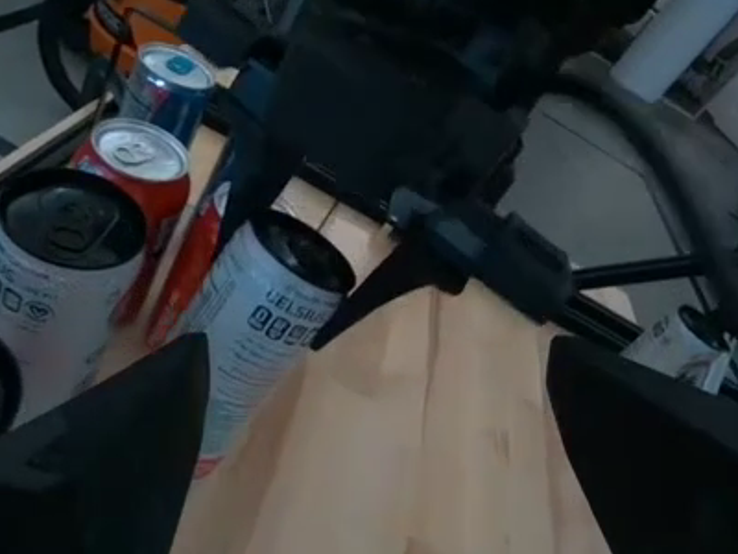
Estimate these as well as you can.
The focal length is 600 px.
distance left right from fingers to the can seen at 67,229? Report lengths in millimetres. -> It comes to 112mm left.
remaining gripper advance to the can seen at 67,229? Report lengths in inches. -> The can seen at 67,229 is 4.6in ahead.
